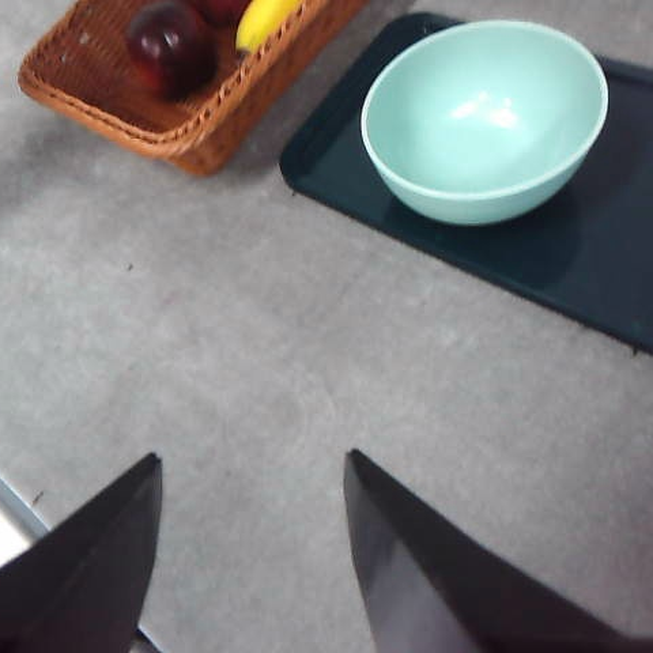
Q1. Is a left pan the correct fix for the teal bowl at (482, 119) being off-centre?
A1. No

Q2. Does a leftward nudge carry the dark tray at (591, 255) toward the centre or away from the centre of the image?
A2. Toward the centre

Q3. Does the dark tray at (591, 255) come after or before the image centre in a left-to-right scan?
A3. After

